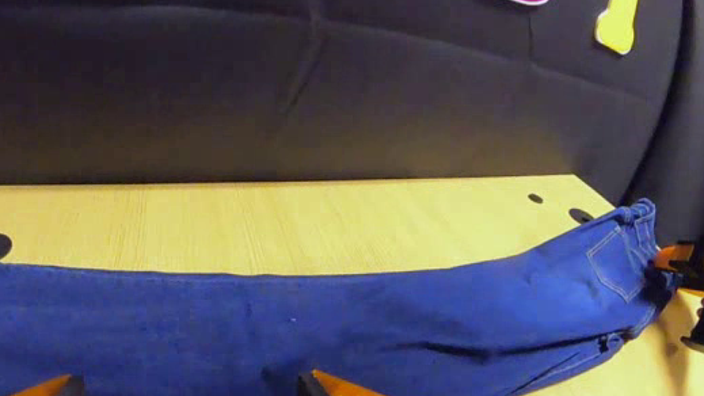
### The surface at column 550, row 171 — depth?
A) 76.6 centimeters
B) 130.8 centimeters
A)

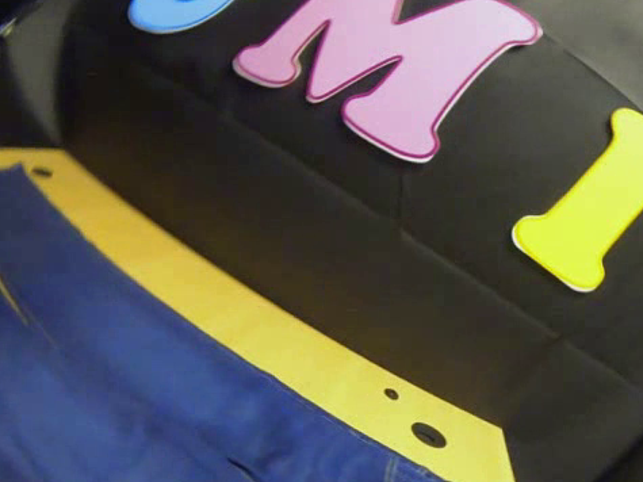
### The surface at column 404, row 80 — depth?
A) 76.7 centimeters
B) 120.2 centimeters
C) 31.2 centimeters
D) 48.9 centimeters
D)

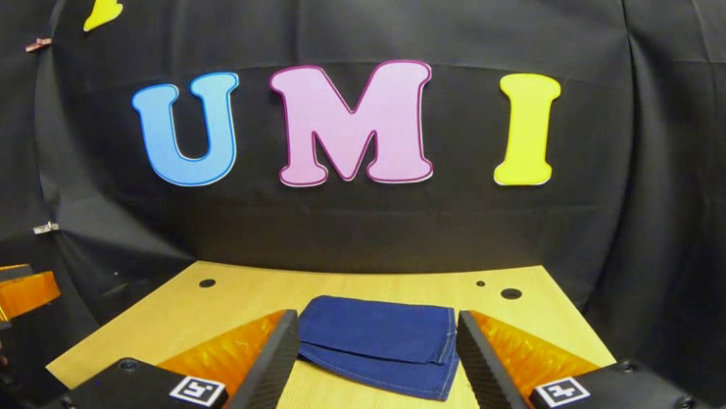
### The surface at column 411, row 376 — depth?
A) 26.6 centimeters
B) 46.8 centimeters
B)

